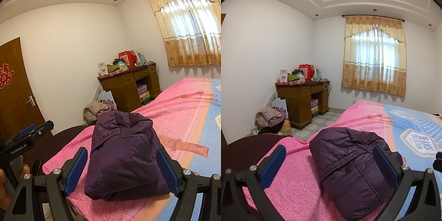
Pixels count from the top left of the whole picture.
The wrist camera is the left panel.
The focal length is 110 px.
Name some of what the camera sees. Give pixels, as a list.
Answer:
- brown door (8, 95)

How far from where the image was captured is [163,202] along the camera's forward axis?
17.0 cm

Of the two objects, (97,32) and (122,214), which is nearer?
(122,214)

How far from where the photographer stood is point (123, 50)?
220.3 centimetres

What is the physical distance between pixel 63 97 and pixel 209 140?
1745 millimetres

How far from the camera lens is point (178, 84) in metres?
0.934

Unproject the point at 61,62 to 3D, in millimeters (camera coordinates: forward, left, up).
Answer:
(1527, 768, 743)

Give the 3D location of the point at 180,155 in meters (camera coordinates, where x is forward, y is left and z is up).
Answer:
(0.277, -0.213, -0.137)

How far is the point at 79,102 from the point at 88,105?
171mm

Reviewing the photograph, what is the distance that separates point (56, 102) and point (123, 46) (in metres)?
1.793

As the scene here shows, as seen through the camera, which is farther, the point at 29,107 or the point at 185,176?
the point at 29,107

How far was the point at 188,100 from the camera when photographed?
0.581 meters

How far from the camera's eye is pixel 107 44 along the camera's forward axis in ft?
6.435

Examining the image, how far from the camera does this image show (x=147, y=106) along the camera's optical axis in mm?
662

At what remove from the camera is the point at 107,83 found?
180.5 centimetres

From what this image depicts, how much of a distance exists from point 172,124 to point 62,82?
5.264ft

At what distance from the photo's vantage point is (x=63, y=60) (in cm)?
153.7

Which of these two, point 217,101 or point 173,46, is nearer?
point 217,101
